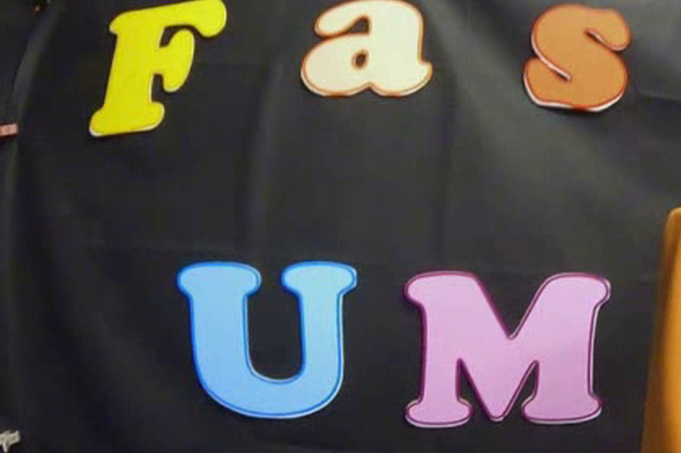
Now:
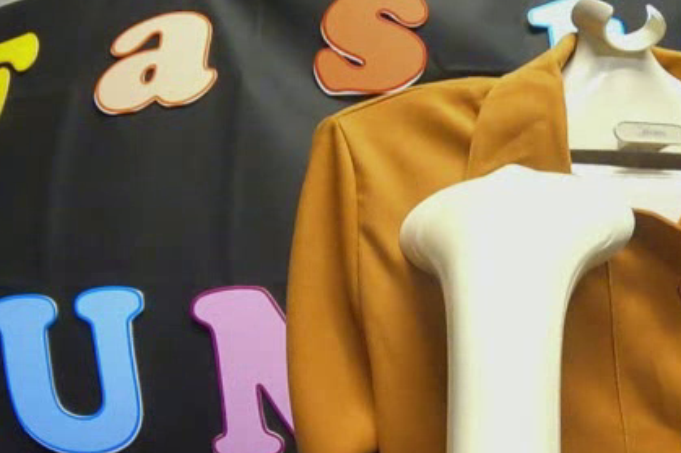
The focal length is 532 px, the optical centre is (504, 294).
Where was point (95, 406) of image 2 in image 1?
[291, 372]
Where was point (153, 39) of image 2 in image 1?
[361, 24]
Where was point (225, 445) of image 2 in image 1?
[417, 411]
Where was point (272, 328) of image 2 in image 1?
[482, 313]
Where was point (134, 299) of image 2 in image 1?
[346, 276]
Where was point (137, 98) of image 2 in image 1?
[349, 82]
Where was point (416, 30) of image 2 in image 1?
[619, 53]
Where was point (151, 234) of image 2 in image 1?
[366, 216]
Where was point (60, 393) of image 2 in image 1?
[254, 358]
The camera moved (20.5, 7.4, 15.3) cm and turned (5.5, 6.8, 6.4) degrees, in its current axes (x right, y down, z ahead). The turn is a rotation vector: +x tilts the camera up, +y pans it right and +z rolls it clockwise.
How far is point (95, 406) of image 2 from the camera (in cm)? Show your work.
Same point in image 1: (291, 372)
Lens distortion: too large to triangulate
Depth by eye ≈ 65.1 cm
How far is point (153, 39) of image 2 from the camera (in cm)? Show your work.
Same point in image 1: (361, 24)
Lens distortion: too large to triangulate
Depth by eye ≈ 68.7 cm
